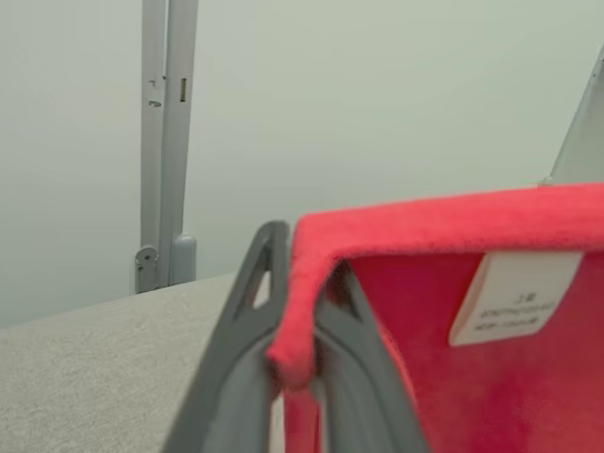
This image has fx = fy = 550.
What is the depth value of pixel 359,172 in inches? 40.3 inches
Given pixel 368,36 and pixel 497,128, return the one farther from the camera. pixel 497,128
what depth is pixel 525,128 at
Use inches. 48.2 inches
